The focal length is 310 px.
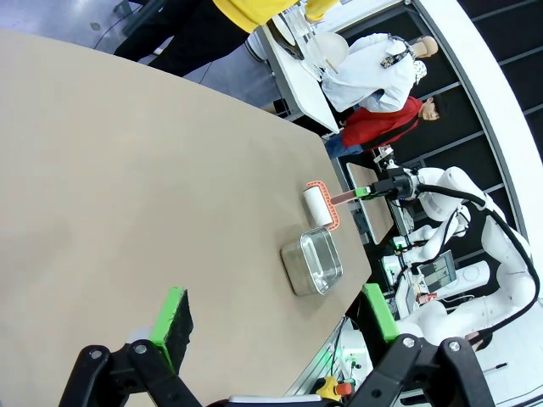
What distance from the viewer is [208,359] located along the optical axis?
356mm

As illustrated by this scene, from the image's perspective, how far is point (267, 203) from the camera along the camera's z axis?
63.5 centimetres

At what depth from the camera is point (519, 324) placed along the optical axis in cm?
278.5

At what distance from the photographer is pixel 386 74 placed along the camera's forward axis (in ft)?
5.664

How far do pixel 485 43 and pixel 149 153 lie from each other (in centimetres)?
437.9

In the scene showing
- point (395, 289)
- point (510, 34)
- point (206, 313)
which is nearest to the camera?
point (206, 313)

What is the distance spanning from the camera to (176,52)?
3.502 ft

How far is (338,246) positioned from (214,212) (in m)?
0.547

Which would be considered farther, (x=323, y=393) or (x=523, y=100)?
(x=523, y=100)

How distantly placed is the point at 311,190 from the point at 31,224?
0.634m

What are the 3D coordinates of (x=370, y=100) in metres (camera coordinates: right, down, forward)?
(0.677, -0.731, 1.933)

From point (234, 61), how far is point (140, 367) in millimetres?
2989

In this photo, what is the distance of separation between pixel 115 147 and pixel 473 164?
4254 mm

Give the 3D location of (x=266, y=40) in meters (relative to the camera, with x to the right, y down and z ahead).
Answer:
(-0.017, -0.743, 1.227)

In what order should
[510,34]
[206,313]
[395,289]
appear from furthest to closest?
[510,34] → [395,289] → [206,313]

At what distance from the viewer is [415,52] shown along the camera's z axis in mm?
1743

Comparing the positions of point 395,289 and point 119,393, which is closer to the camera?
point 119,393

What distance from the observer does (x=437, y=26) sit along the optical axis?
3.152 m

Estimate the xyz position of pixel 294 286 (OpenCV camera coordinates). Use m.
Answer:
(0.047, 0.153, 0.590)

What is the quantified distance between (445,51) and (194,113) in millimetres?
4084

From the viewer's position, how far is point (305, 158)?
941mm

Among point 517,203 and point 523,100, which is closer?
point 523,100

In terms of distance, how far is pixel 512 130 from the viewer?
296.1cm
